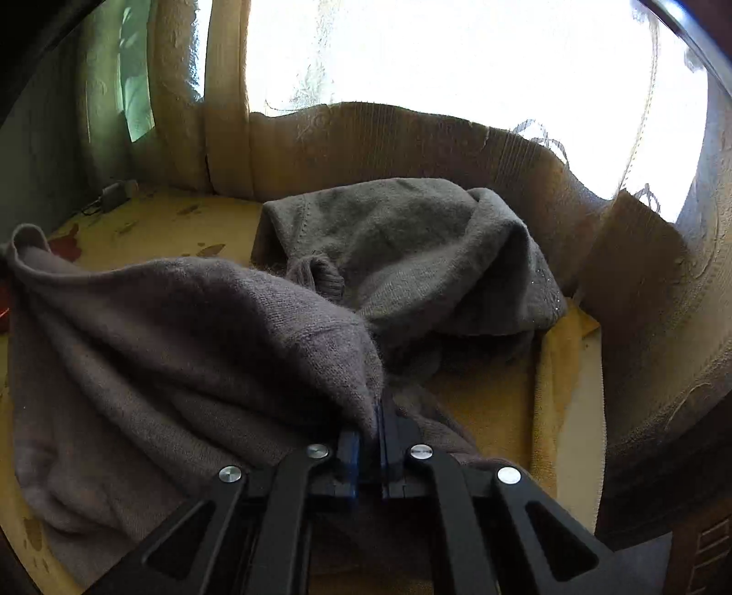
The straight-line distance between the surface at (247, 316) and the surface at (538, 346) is 23.7 centimeters.
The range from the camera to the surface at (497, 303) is 16.1 centimeters.
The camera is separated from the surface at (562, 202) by 20.5 centimeters.
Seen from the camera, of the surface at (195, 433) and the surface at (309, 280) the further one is the surface at (309, 280).
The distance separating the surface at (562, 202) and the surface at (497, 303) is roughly 15.4 centimeters.
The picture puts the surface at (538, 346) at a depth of 22.3 centimeters.
